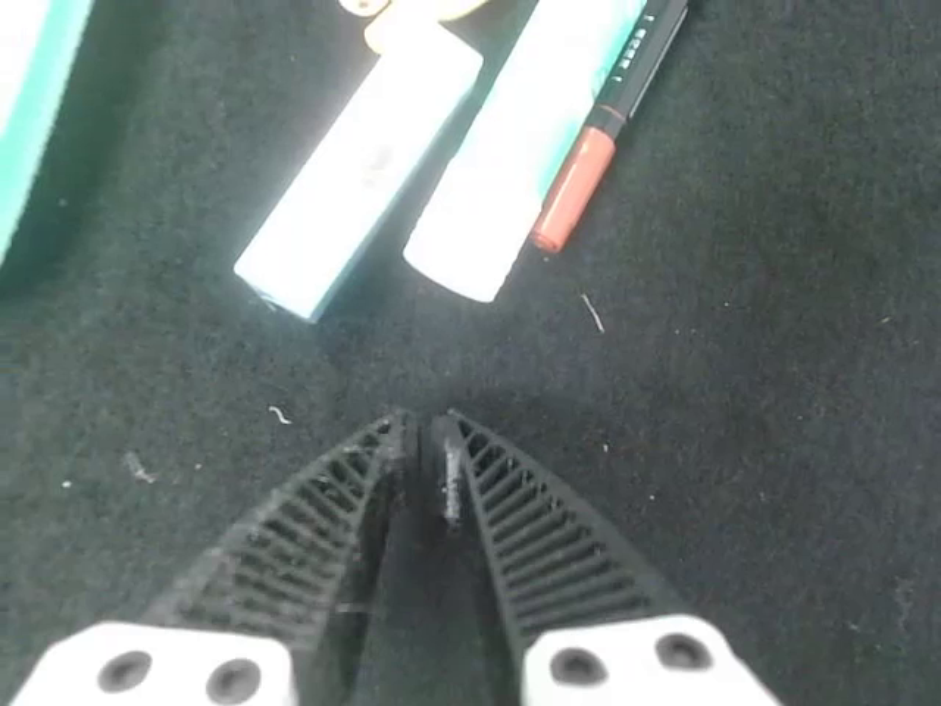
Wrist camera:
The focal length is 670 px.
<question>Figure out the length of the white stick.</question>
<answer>Approximately 6.3 cm.</answer>
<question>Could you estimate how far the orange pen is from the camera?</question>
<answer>Approximately 14.4 cm.</answer>
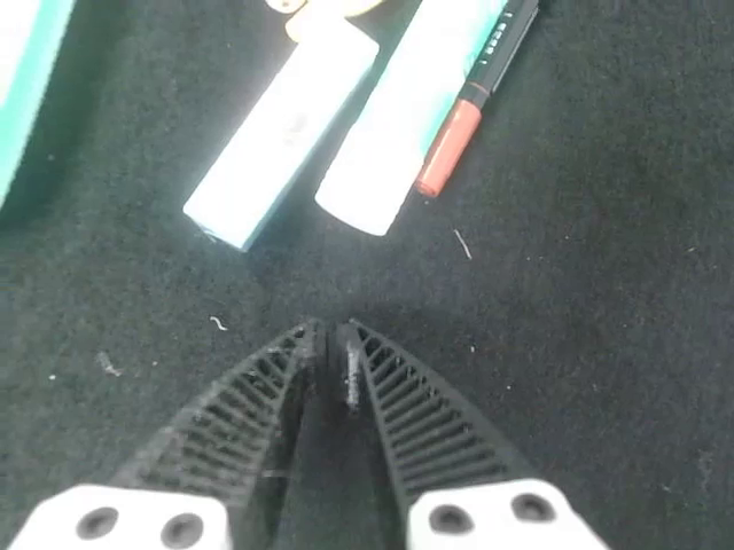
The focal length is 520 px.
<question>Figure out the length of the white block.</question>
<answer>Approximately 6.3 cm.</answer>
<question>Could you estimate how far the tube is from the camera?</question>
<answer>Approximately 13.1 cm.</answer>
